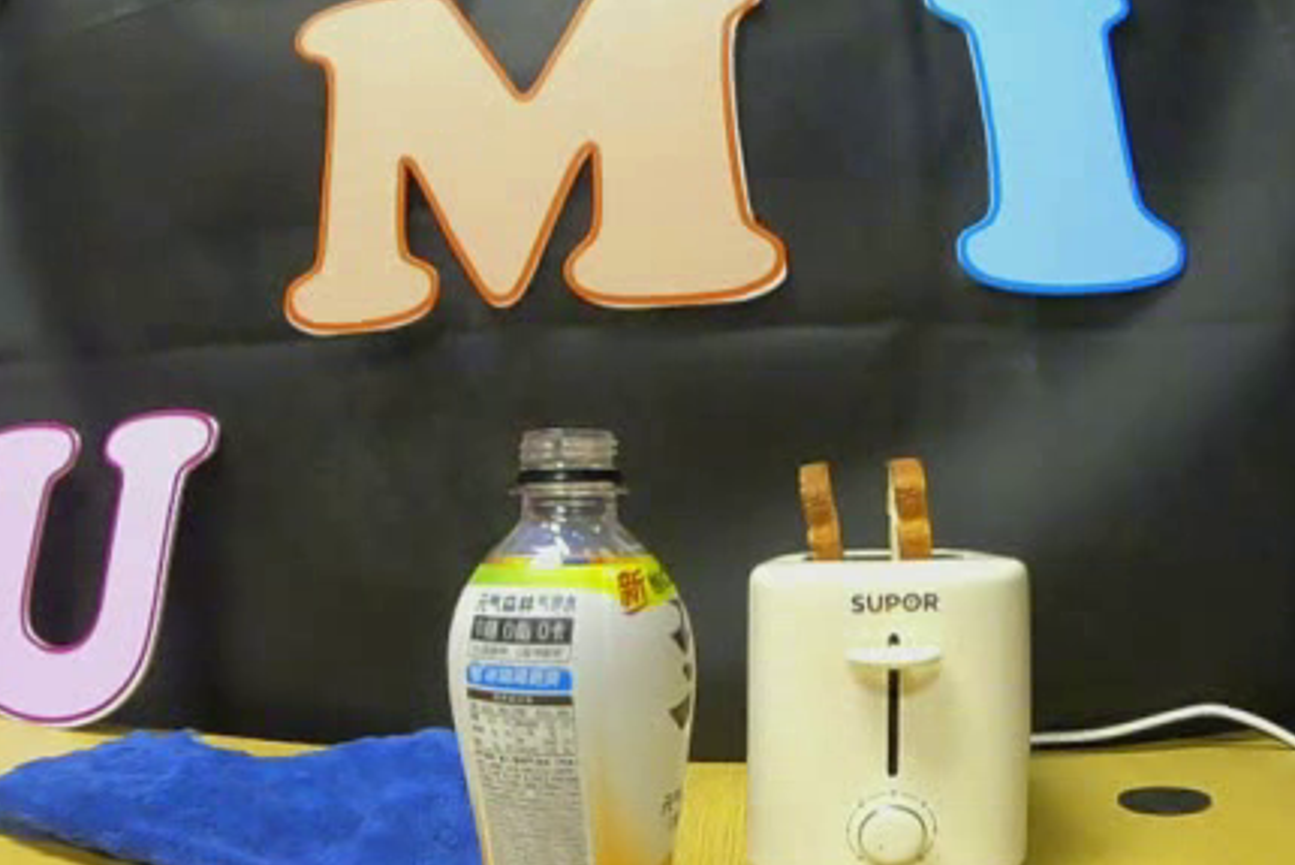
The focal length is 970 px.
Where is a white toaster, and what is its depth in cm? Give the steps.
Pixel: (892, 637)
Edge pixels: (748, 721), (1031, 721)
Size in pixels = 1031 - 748 = 283 px
Physical size ≈ 13.1 cm
Distance = focal length * physical size / size in pixels = 970 * 13.1 / 283 = 44.9 cm
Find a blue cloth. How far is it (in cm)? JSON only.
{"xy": [317, 833], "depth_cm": 41.6}
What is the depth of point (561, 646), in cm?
24.0
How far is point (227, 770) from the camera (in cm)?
45.6
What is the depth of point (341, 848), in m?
0.407
